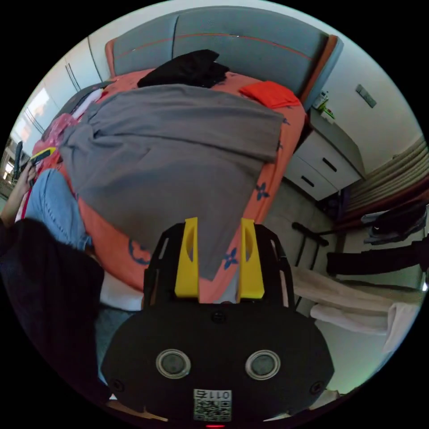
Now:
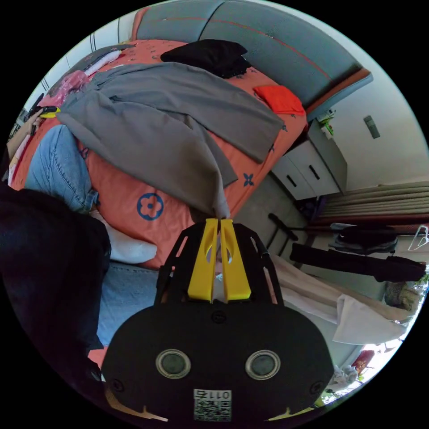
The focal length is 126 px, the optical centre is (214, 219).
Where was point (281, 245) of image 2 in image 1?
[312, 256]
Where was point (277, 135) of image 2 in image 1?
[280, 130]
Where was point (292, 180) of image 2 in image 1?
[308, 180]
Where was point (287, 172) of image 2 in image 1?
[301, 173]
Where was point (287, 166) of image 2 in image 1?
[299, 166]
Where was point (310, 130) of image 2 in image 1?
[311, 119]
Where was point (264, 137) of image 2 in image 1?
[266, 135]
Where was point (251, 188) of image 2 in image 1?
[267, 200]
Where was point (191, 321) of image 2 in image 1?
on the gripper
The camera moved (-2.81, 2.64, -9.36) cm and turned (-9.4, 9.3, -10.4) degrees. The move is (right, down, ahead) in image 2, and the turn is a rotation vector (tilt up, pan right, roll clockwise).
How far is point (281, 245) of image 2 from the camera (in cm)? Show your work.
In image 1: (312, 256)
Lens distortion: too large to triangulate
Estimated depth ≈ 115.3 cm
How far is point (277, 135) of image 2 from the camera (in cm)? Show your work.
In image 1: (280, 130)
Lens distortion: too large to triangulate
Estimated depth ≈ 42.4 cm
